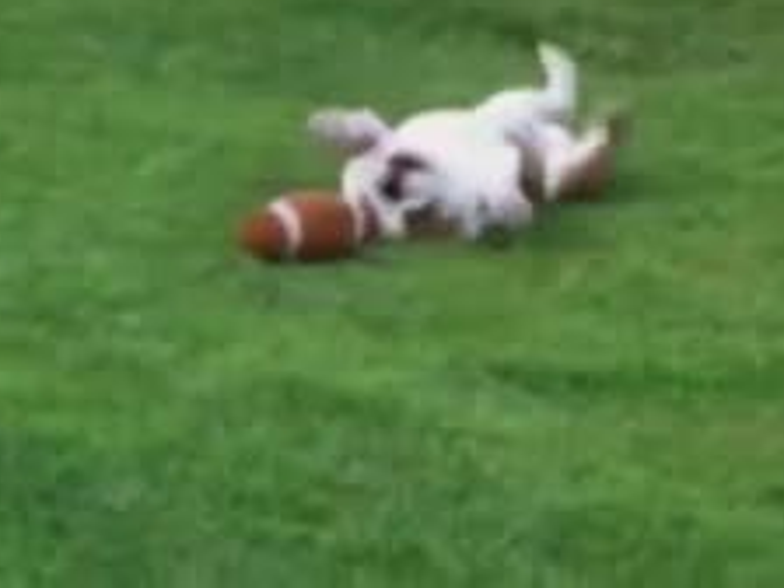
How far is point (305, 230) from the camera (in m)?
4.520
